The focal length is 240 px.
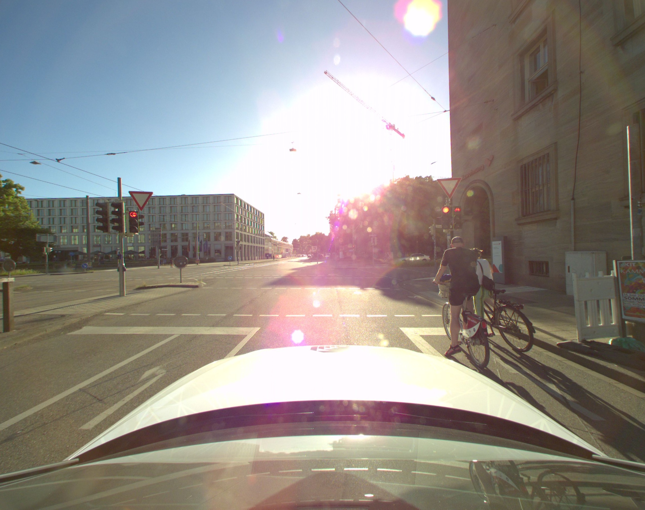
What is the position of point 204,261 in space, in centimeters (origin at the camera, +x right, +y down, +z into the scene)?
(-3525, 233, 6937)

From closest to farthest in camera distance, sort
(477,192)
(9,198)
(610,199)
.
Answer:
(610,199)
(477,192)
(9,198)

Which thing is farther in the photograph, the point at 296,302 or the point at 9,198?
the point at 9,198

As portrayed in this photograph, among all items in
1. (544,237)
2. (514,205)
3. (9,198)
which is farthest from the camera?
(9,198)

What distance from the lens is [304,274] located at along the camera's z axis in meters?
19.1

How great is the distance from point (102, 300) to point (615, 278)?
1284 centimetres

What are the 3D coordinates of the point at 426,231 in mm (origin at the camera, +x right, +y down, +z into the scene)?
(17364, -3831, 42288)

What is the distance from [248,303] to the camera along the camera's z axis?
312 inches

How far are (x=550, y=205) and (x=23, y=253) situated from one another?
205 ft

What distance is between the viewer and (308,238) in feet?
257

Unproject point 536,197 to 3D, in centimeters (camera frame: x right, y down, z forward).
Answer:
(761, -200, 875)

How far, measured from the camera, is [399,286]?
12.0 meters

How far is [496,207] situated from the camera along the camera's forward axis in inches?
421

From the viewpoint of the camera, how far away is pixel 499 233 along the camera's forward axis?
1059cm

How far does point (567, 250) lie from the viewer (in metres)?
7.56

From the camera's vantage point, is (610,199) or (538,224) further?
(538,224)

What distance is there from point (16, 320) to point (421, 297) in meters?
11.4

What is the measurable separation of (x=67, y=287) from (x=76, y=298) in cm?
571

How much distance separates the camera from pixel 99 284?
582 inches

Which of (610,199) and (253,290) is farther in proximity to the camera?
(253,290)

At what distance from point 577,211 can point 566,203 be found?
1.52 ft

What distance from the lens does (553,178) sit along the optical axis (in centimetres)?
791

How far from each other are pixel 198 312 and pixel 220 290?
4.16m
